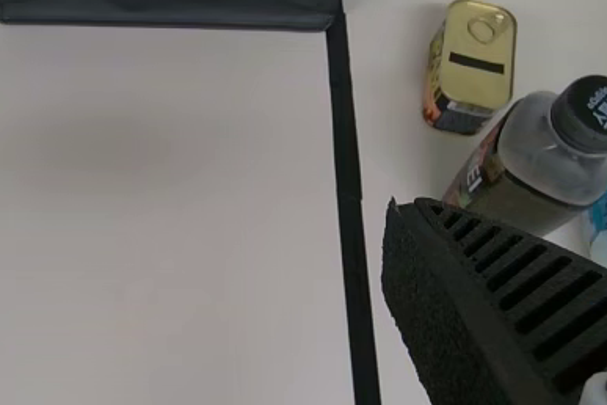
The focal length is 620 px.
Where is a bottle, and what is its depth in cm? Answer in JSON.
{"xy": [541, 167], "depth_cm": 34.2}
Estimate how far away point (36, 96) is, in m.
0.51
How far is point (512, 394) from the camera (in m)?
0.07
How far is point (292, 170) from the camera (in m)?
0.48
